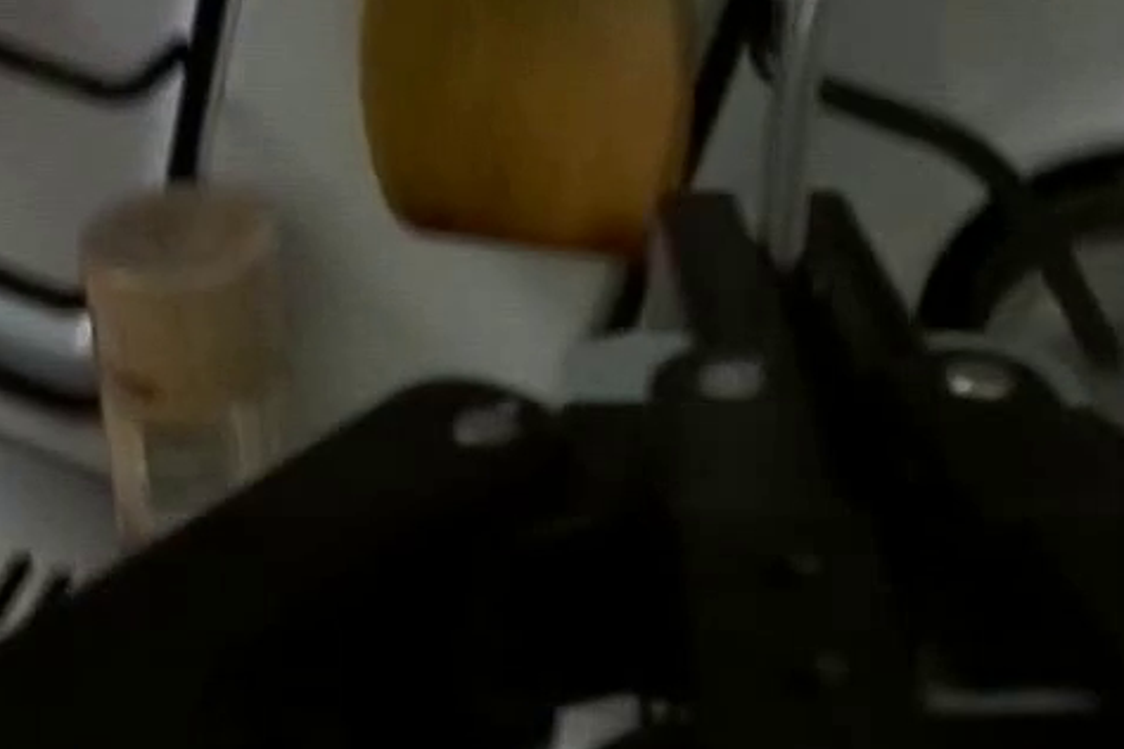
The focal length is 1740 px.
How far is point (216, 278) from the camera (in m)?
0.377
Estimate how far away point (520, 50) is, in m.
0.360
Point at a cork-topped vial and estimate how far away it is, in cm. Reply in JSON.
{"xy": [188, 333], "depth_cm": 37.9}
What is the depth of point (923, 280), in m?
0.393
